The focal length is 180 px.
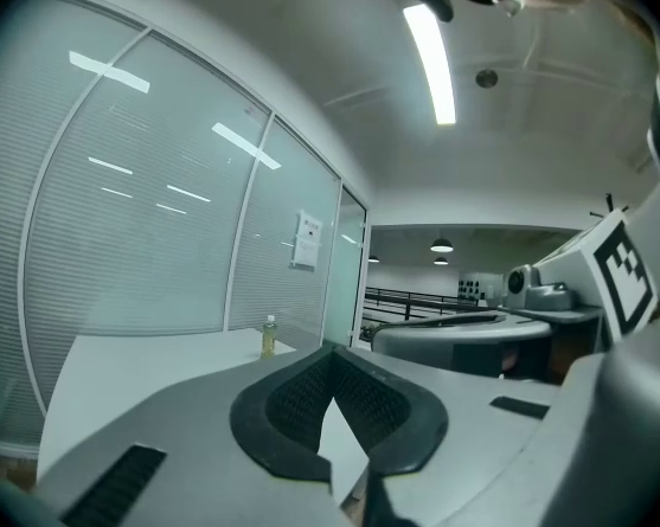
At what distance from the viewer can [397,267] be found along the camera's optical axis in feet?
18.044

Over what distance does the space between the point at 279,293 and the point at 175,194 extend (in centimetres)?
95.4

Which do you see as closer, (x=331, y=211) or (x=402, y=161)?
(x=331, y=211)

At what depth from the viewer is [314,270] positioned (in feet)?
5.642

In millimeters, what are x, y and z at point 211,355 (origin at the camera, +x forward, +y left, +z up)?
(654, 523, -412)

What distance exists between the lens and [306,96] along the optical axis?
1.398 meters

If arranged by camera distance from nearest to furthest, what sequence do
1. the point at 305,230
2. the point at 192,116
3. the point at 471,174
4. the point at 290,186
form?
the point at 192,116 → the point at 290,186 → the point at 305,230 → the point at 471,174

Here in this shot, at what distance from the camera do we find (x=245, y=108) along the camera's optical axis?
0.938 meters

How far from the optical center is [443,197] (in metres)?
2.227

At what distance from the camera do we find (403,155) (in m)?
2.581

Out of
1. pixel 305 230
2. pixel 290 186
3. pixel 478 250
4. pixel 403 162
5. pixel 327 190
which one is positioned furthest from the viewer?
pixel 478 250

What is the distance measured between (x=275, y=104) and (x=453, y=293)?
19.833 ft

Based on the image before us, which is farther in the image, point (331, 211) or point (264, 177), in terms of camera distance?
point (331, 211)

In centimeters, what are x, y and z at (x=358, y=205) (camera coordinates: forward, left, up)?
(257.2, -42.4, 86.5)

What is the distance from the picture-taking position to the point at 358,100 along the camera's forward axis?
166.7 cm

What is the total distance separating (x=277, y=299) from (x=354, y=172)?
194.1 centimetres

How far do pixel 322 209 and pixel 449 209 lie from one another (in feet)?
5.835

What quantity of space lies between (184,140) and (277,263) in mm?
1004

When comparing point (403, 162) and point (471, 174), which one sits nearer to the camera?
point (471, 174)

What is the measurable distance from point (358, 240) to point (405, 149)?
5.561ft

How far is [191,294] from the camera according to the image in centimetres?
81.3

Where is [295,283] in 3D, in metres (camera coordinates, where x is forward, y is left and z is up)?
(1.507, 0.294, -0.173)

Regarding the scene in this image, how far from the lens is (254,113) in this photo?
99.7 cm
